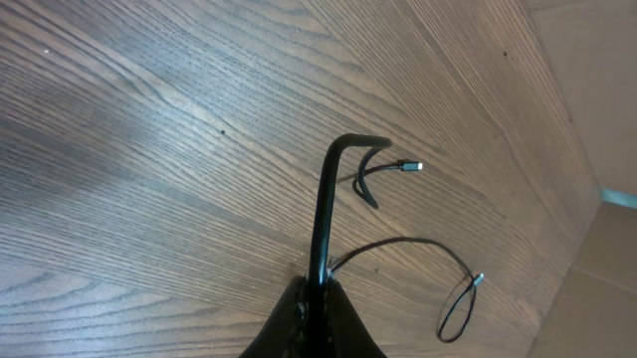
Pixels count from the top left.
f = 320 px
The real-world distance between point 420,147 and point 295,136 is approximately 18.9 cm.
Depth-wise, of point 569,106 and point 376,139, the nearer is point 376,139.
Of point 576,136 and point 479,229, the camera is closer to point 479,229.
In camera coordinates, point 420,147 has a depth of 42.1 cm.
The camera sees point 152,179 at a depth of 25.4 cm.
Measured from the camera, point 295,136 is 31.4 cm away.
